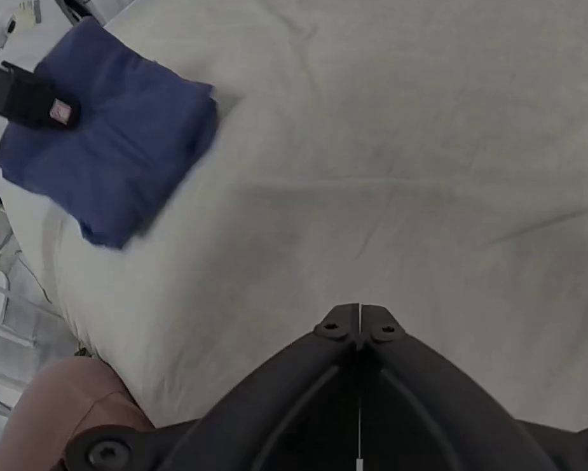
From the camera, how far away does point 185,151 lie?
0.346 meters

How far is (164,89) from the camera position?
0.357 meters

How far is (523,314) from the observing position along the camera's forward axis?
0.569 ft

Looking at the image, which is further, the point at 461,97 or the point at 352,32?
the point at 352,32

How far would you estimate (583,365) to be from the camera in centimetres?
14.6

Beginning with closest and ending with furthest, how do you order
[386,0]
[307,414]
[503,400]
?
[307,414], [503,400], [386,0]

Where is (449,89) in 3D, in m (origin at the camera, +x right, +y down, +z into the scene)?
(0.127, -0.117, 0.258)

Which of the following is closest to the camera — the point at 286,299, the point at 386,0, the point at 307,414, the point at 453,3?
the point at 307,414

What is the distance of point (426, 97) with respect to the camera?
0.866 feet

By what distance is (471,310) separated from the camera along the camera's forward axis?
0.188 meters

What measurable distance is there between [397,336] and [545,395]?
0.129 m

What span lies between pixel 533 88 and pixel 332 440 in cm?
27.8

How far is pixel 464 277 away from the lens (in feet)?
0.650

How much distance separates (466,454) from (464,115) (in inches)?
9.87

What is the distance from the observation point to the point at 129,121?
352 millimetres

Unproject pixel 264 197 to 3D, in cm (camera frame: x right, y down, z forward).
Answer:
(-2.3, -2.9, 28.7)

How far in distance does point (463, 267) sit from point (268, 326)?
0.129 metres

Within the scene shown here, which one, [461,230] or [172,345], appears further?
[172,345]

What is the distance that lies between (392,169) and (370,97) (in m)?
0.082

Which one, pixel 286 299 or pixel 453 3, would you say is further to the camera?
pixel 453 3

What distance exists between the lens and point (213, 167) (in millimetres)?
330

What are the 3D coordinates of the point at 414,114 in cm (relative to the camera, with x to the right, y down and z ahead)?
(9.4, -9.4, 26.2)

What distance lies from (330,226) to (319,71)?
175 millimetres
